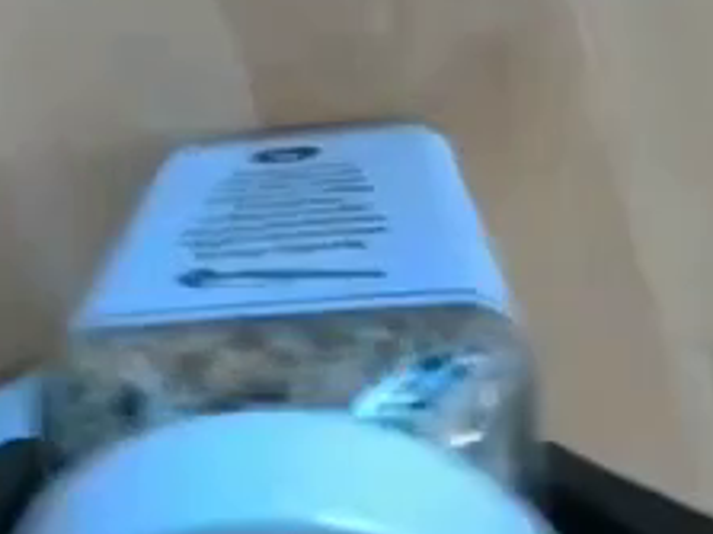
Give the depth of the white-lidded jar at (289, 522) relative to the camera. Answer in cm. 6.2 cm
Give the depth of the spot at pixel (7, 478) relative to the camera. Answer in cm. 9.0 cm
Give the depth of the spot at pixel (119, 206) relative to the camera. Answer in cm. 16.4 cm
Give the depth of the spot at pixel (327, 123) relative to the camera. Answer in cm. 16.1 cm
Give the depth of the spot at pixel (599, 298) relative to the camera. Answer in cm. 17.2 cm
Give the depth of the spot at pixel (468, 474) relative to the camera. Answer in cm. 7.3 cm
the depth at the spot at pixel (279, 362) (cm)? 8.5 cm
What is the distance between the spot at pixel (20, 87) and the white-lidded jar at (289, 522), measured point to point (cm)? 11.5 cm
